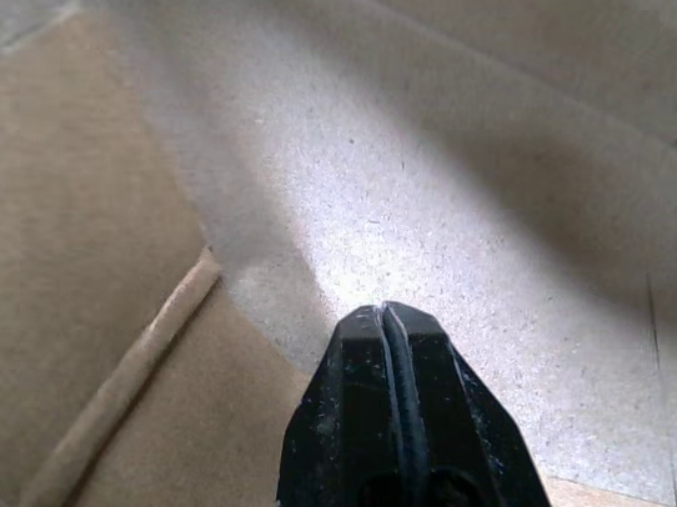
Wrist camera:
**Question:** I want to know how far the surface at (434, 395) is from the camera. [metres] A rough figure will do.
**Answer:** I'd estimate 0.07 metres.

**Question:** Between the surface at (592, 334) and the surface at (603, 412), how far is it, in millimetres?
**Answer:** Around 20 millimetres, point to point.

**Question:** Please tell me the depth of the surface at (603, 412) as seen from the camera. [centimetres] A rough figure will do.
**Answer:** Roughly 12 centimetres.

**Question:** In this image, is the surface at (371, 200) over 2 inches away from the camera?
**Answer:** Yes.

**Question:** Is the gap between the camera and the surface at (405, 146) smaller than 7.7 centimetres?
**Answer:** No.

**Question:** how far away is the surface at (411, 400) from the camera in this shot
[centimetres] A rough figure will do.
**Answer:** Its depth is about 7 centimetres.

